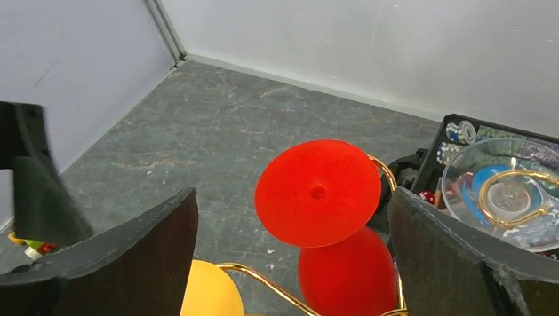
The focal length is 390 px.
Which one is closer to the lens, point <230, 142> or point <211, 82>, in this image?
point <230, 142>
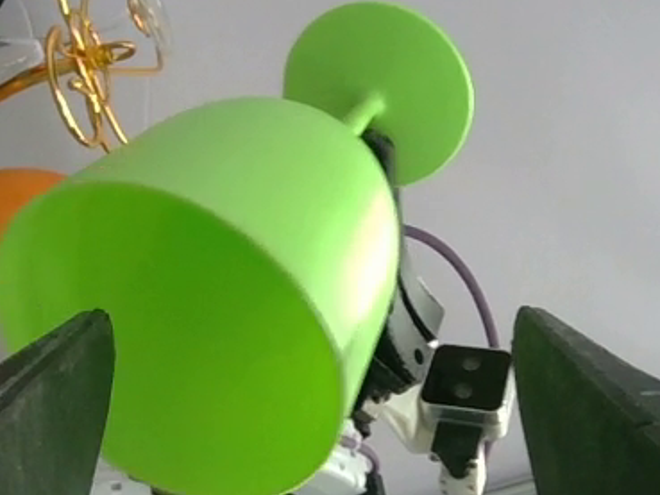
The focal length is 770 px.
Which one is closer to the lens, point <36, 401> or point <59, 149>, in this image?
point <36, 401>
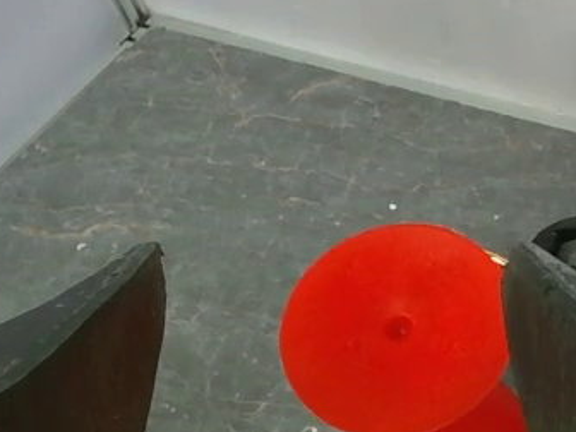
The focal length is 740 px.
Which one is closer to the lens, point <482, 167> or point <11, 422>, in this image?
point <11, 422>
